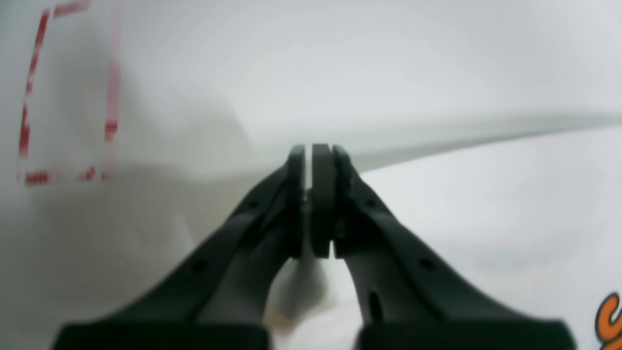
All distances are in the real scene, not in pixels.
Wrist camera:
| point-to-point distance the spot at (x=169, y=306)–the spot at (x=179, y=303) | 0.002 metres. |
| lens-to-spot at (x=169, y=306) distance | 0.052 metres. |
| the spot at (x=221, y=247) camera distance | 0.068 metres. |
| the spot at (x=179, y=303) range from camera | 0.053 metres. |
